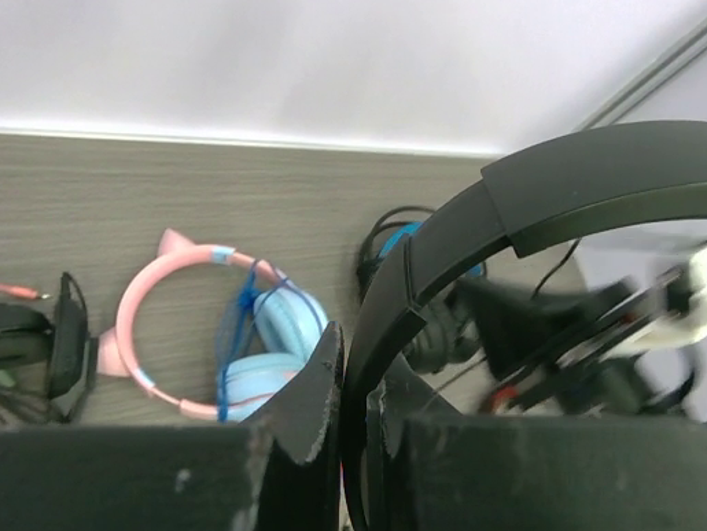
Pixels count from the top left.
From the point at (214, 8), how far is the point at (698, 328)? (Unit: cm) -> ~48.2 centimetres
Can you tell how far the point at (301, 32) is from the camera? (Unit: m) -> Close to 0.565 metres.
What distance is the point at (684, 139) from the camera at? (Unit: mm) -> That's 82 millimetres.
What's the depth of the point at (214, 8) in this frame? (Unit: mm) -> I'd estimate 514 millimetres.
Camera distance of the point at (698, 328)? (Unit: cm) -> 25.4 centimetres from the camera.
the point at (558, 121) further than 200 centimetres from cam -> Nope.
